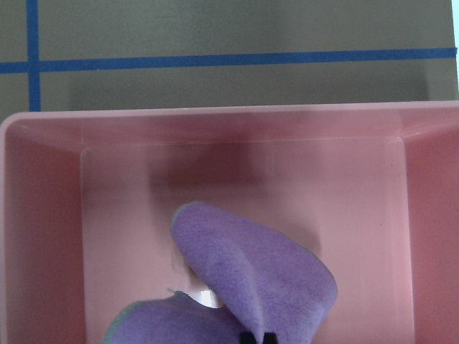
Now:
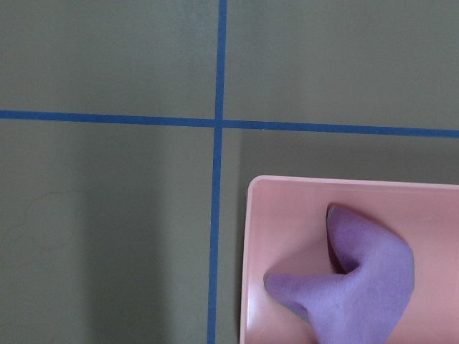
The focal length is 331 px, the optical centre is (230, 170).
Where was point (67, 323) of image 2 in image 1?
out of view
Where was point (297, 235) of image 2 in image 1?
[157, 211]
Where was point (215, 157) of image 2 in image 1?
hidden
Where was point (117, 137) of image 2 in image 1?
out of view
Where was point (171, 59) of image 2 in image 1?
out of view
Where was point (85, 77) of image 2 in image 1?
out of view
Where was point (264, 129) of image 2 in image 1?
[98, 69]
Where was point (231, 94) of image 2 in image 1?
[48, 25]
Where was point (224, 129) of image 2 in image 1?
[42, 73]
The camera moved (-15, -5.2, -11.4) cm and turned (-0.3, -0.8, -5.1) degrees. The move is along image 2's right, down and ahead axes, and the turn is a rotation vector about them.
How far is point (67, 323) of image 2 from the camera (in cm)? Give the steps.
In image 1: out of view, so can't triangulate
Depth ≈ 40.1 cm
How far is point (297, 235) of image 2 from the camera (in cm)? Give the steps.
In image 1: (157, 211)
Lens distortion: small
With the camera's turn undone = (157, 211) rotated by (0.3, 0.8, 5.1) degrees = (159, 203)
Parallax in x = 159 - 297 = -138 px
Pixels from centre = 159 - 230 = -71 px
Depth = (focal length * move right - pixels from centre * move ahead) / parallax = (331 * (-15) - (-71) * (-11.4)) / (-138) = (-4965 - 809.4) / (-138) = -5774.4 / (-138) = 41.8 cm
